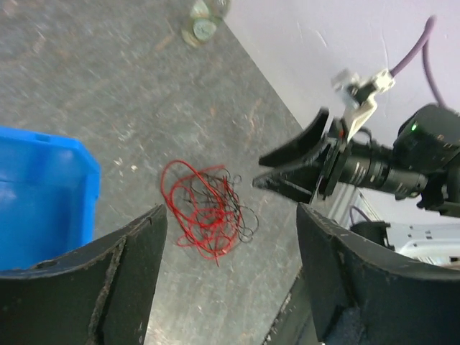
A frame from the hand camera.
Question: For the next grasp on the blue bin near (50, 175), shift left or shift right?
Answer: left

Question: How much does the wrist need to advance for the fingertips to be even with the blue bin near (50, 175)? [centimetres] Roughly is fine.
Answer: 13

